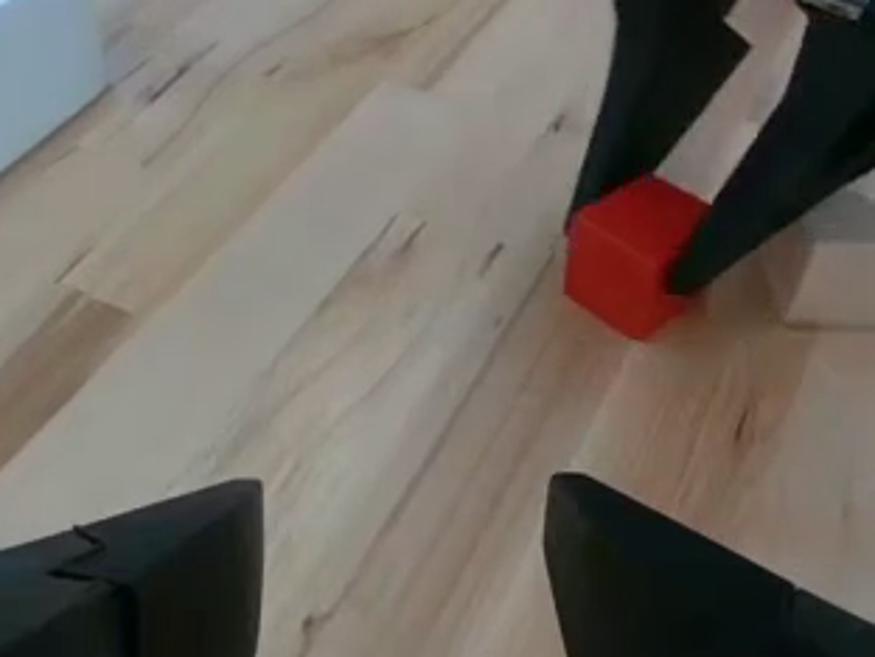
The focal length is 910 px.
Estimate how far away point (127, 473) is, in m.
0.24
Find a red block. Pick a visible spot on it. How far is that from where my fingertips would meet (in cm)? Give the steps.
Where the fingertips would meet: pixel (402, 520), depth ≈ 11.0 cm
Red block: pixel (635, 226), depth ≈ 24.6 cm
Forward = object depth - fingertip depth = 24.6 - 11.0 = 13.6 cm
Right of the fingertips ≈ 7.6 cm
Down from the fingertips ≈ -5.6 cm
Distance = √(forward² + right² + down²) = √(13.6² + 7.6² + (-5.6)²) = 16.6 cm
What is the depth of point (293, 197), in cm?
31.6
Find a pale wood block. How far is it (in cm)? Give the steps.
Location: (865, 270)
Opposite edges: (866, 197), (866, 327)
Size in the image = 327 - 197 = 130 px
Real size ≈ 3.5 cm
Distance = focal length × real size / size in the image = 910 × 3.5 / 130 = 24.5 cm
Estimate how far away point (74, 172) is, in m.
0.34
